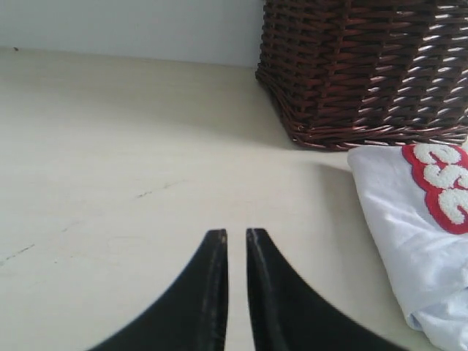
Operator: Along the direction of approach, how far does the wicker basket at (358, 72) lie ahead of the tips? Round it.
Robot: About 32 cm along the axis.
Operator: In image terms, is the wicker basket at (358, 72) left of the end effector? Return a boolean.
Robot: False
